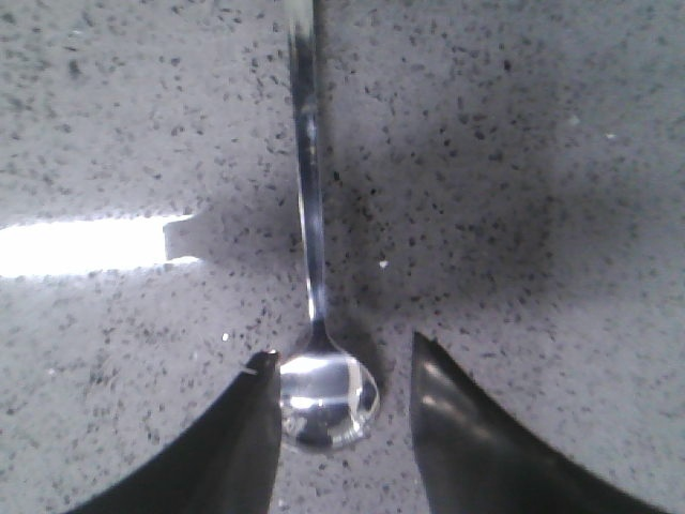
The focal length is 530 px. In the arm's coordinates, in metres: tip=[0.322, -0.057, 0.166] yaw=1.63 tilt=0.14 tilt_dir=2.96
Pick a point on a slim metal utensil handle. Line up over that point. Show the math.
Slim metal utensil handle: pixel (313, 261)
Going straight down, the gripper lands at: (344, 306)
Offset right in the image ≈ -0.009 m
Offset up in the image ≈ 0.016 m
Image right, in the arm's axes = (cos(yaw), sin(yaw)) = (cos(1.63), sin(1.63)) = (-0.059, 0.998)
Image up, in the arm's axes = (-sin(yaw), cos(yaw)) = (-0.998, -0.059)
Move = offset right × image right + offset up × image up = -0.009 × (-0.059, 0.998) + 0.016 × (-0.998, -0.059) = (-0.015, -0.010) m
New position = tip + move = (0.322, -0.057) + (-0.015, -0.010) = (0.307, -0.067) m
Distance to move = √((-0.015)² + (-0.010)²) = 0.018 m
Lined up before moving (within 0.02 m)? 0.018 < 0.02, so yes
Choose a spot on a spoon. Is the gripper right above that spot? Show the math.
Spoon: pixel (329, 391)
Going straight down, the gripper lands at: (344, 306)
Offset right in the image ≈ -0.006 m
Offset up in the image ≈ -0.030 m
Image right, in the arm's axes = (cos(yaw), sin(yaw)) = (cos(1.63), sin(1.63)) = (-0.059, 0.998)
Image up, in the arm's axes = (-sin(yaw), cos(yaw)) = (-0.998, -0.059)
Move = offset right × image right + offset up × image up = -0.006 × (-0.059, 0.998) + (-0.030) × (-0.998, -0.059) = (0.030, -0.004) m
New position = tip + move = (0.322, -0.057) + (0.030, -0.004) = (0.352, -0.061) m
Distance to move = √(0.030² + (-0.004)²) = 0.030 m
Lined up (within 0.02 m)? 0.030 ≥ 0.02, so no
